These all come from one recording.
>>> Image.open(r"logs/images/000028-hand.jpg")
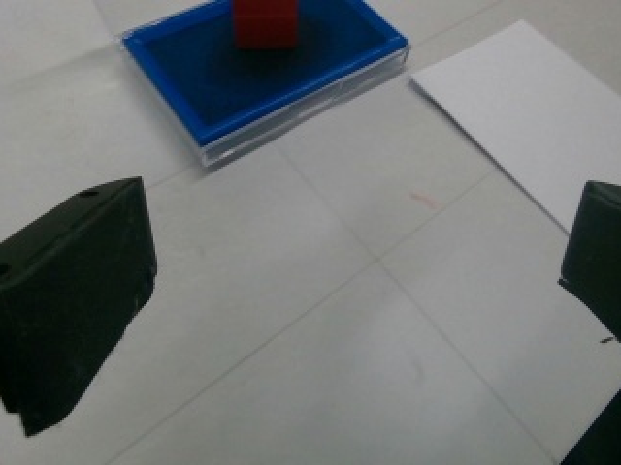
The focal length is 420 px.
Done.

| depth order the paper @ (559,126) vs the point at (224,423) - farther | The paper @ (559,126) |
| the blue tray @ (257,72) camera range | 22.0 cm |
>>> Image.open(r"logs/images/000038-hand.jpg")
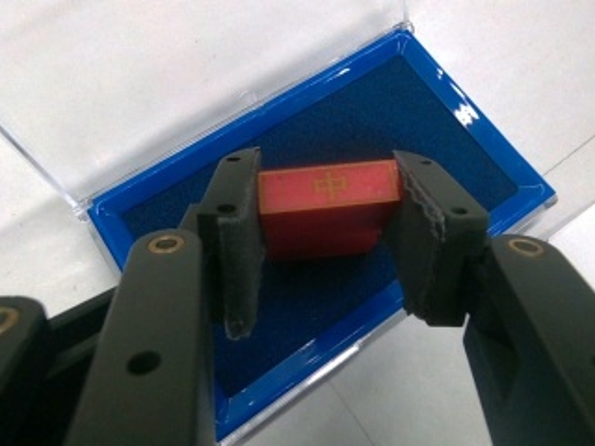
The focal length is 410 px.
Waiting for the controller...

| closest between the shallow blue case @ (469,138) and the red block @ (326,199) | The red block |
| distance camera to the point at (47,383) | 6.1 cm |
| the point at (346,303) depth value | 12.3 cm |
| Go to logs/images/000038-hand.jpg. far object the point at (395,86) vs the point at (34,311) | The point at (395,86) |
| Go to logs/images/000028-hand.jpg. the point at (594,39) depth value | 27.2 cm |
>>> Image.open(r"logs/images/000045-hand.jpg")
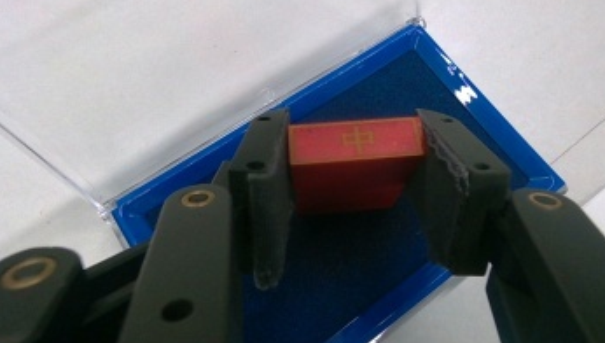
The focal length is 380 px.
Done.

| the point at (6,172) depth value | 14.9 cm |
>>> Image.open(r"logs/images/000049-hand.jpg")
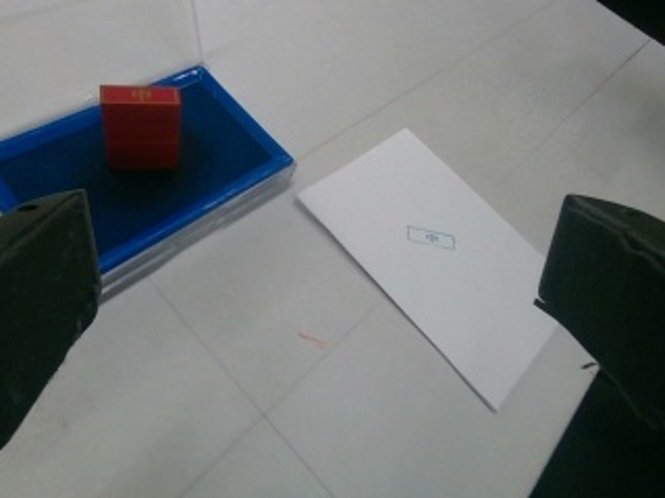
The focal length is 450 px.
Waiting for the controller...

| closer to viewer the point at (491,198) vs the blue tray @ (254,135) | The blue tray @ (254,135) |
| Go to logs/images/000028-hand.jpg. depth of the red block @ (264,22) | 21.5 cm |
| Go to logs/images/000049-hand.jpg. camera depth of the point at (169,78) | 24.2 cm |
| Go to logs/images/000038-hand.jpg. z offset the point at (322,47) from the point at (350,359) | 3.8 cm |
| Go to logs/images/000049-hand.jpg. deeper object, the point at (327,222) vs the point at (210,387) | The point at (327,222) |
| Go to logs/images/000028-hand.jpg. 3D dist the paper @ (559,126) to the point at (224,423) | 23.2 cm |
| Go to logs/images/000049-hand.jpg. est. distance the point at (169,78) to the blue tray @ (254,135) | 5.8 cm |
